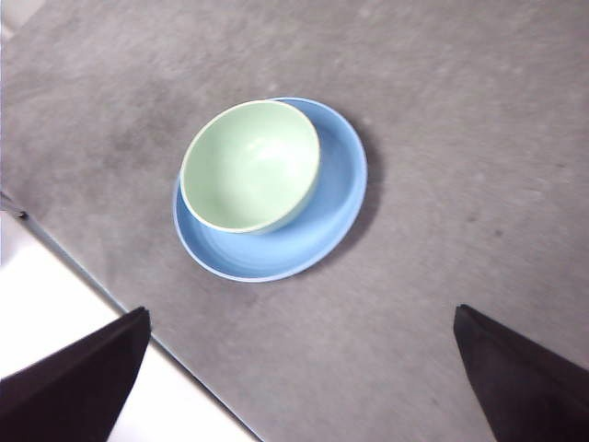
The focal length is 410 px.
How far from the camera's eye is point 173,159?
48.3 cm

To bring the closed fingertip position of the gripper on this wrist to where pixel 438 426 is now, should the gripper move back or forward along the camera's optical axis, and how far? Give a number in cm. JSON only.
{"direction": "forward", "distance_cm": 19.0}

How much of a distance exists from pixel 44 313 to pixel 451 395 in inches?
16.34

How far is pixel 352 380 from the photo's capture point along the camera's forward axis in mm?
341

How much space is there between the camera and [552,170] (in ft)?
1.175

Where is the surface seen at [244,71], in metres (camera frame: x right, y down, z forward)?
(-0.070, -0.179, 0.502)

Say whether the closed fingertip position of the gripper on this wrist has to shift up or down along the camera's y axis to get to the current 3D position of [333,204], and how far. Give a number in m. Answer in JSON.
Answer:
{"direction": "up", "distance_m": 0.044}

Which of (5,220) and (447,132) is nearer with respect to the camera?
(447,132)

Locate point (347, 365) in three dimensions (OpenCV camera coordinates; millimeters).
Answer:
(38, 121, 346)

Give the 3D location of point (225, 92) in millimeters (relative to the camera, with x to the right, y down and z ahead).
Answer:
(-91, -153, 498)

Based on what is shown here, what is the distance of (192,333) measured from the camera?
1.299 feet

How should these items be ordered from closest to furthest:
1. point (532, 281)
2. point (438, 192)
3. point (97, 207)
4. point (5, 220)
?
point (532, 281), point (438, 192), point (97, 207), point (5, 220)

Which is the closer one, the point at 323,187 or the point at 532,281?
the point at 532,281

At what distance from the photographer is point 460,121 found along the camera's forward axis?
398 mm

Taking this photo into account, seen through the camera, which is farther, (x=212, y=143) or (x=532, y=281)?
(x=212, y=143)

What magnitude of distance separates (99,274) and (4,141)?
287 mm

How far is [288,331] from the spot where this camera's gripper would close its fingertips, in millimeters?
257

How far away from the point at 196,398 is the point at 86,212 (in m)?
0.257

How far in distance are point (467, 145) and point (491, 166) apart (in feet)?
0.096

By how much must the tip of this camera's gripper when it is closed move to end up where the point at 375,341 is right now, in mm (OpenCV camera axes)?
(61, 72, 224)

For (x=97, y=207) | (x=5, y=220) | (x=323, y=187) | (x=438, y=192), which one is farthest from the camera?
(x=5, y=220)

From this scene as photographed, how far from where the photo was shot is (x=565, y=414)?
0.078 m

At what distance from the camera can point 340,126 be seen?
0.410 meters

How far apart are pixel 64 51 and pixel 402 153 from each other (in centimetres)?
52.6

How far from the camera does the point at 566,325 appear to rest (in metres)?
0.315

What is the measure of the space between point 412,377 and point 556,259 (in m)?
0.148

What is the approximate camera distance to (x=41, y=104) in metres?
0.583
